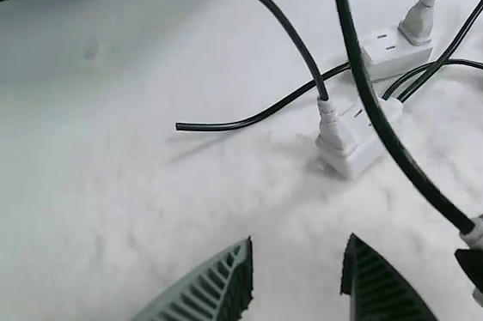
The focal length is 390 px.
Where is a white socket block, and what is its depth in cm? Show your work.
Location: (390, 56)
Endpoints: (391, 27), (402, 72)
Size in pixels = sqrt((402 - 391)^2 + (72 - 27)^2) = 46 px
Real size: about 3.2 cm
Distance from the camera = focal length * real size / size in pixels = 390 * 3.2 / 46 = 27.1 cm
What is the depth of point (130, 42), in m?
0.34
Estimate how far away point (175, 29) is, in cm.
33.7
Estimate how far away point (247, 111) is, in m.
0.28
